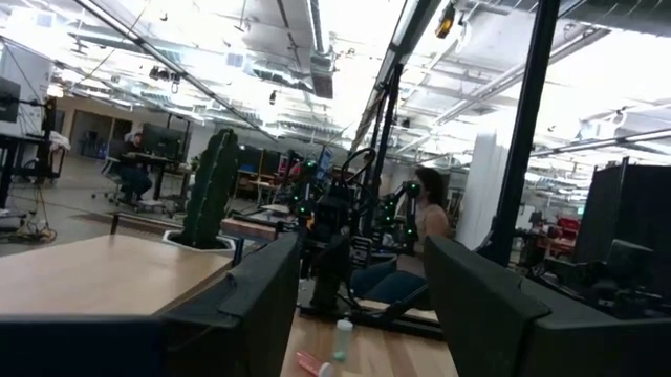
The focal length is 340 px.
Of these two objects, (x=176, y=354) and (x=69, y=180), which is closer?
(x=176, y=354)

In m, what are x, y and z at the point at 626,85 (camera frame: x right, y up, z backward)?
(3.082, 1.135, -3.588)

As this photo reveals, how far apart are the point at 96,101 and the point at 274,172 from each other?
9.276 feet

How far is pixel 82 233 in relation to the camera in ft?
11.646

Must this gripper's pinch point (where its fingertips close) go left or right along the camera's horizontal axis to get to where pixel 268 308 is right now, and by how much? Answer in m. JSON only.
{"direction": "left", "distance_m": 0.024}

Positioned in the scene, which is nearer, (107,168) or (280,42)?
(280,42)

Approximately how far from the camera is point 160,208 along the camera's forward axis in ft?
17.287

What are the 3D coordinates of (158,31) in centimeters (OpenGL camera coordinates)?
(-247.7, 221.2, -465.9)

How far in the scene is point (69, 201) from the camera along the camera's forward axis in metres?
4.536

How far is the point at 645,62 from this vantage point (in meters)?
3.180

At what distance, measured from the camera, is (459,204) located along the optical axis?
202.19 inches

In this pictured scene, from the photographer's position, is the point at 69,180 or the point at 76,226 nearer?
the point at 76,226

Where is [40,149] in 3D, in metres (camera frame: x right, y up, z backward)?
(-3.408, 0.485, -3.850)

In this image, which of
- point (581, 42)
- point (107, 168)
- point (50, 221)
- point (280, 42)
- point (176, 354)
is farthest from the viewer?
point (107, 168)

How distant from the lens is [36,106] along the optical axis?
143.25 inches

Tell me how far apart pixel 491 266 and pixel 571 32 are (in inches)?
156.02

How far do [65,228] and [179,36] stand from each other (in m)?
2.903

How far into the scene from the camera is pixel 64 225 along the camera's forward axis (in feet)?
11.945

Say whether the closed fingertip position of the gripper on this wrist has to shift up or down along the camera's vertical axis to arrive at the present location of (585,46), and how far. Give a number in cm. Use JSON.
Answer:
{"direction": "up", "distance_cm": 135.2}

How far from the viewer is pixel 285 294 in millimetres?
82

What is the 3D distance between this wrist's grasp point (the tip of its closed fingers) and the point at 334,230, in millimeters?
552

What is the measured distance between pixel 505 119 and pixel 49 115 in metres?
5.730

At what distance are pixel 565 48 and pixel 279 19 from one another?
3.038 meters

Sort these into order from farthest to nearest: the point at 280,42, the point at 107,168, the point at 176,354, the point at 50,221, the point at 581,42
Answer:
the point at 107,168 > the point at 280,42 > the point at 50,221 > the point at 581,42 > the point at 176,354

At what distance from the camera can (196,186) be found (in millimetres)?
608

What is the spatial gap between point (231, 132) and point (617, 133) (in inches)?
214.73

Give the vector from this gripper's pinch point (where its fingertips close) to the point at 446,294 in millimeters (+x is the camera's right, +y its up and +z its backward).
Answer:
(18, -8, 20)
